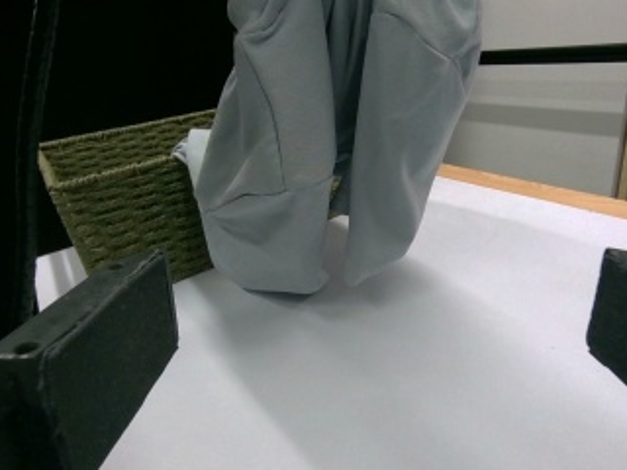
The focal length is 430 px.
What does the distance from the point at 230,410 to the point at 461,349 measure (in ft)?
0.505

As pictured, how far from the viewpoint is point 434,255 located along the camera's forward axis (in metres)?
0.393

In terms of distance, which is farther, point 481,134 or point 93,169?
point 481,134

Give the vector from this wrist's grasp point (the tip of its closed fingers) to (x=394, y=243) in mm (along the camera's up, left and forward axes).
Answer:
(2, -44, 200)

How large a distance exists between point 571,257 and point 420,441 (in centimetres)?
23.0

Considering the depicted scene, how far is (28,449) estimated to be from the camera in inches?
2.29

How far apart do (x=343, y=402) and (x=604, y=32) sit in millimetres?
1364

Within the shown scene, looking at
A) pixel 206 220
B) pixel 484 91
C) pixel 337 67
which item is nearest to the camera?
pixel 337 67

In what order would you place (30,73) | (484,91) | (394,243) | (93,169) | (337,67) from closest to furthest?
(30,73) < (337,67) < (394,243) < (93,169) < (484,91)

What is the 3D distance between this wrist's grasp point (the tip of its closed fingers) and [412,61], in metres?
0.168

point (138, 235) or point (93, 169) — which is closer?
point (138, 235)

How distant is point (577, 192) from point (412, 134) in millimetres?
364

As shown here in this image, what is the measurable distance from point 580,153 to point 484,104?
36.3 cm

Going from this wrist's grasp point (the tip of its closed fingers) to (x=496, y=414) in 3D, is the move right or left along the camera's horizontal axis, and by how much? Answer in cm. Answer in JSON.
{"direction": "right", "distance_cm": 8.5}

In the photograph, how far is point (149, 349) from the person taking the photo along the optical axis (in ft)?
0.270

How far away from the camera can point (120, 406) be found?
2.86 inches

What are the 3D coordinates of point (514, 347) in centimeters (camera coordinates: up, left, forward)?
(-7.4, -13.2, 27.0)

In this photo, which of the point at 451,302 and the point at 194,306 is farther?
the point at 194,306

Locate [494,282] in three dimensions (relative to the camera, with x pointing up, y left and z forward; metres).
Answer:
(-0.039, -0.149, 0.339)

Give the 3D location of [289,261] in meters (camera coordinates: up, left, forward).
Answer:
(-0.021, 0.019, 0.337)

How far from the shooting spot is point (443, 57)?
233 mm

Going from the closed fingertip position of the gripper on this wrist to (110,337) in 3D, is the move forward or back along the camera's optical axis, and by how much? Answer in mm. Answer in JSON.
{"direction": "back", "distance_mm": 41}

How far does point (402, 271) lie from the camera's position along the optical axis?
1.247ft

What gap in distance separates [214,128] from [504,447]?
0.895 ft

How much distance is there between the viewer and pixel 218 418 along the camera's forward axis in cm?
26.2

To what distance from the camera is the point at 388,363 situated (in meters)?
0.279

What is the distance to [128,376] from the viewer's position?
0.075 meters
